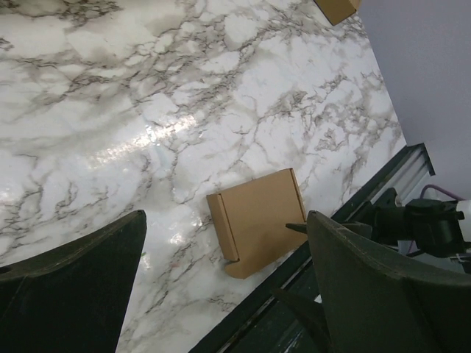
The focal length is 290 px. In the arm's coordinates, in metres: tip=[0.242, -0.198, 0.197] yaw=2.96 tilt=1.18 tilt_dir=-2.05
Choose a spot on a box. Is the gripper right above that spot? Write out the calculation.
Box: pixel (251, 212)
Where the gripper would land: (129, 228)
Error right in the picture ≈ 0.138 m
Error up in the picture ≈ 0.021 m
Picture right, in the arm's axes = (cos(yaw), sin(yaw)) = (cos(2.96), sin(2.96)) = (-0.984, 0.181)
Picture up, in the arm's axes = (-sin(yaw), cos(yaw)) = (-0.181, -0.984)
Move = error right · picture right + error up · picture up = 0.138 · (-0.984, 0.181) + 0.021 · (-0.181, -0.984) = (-0.140, 0.004) m
New position = tip + move = (0.242, -0.198) + (-0.140, 0.004) = (0.102, -0.194) m
Length of the move = √((-0.140)² + 0.004²) = 0.140 m
Lined up (within 0.02 m)? 0.140 ≥ 0.02, so no
